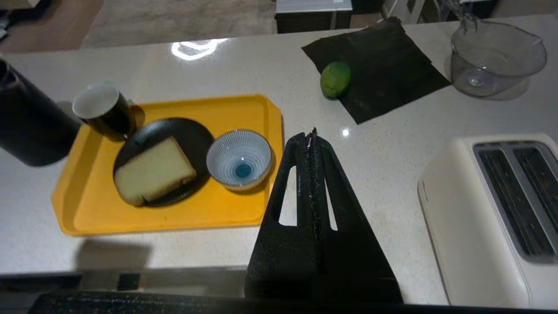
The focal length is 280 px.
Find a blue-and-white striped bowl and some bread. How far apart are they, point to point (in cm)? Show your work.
Blue-and-white striped bowl: at (239, 154), depth ≈ 55.0 cm
Bread: at (159, 169), depth ≈ 53.7 cm
Difference in the image plane ≈ 15.3 cm
Depth difference = 55.0 - 53.7 = 1.3 cm
Straight-line distance = √(difference in the image plane² + depth difference²) = √(15.3² + 1.3²) = 15.4 cm
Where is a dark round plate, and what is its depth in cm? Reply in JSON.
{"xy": [192, 136], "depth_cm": 59.4}
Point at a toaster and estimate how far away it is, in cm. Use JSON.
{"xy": [489, 183], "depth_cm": 33.1}
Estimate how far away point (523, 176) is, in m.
0.33
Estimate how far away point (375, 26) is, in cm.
75.8
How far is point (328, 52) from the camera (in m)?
0.72
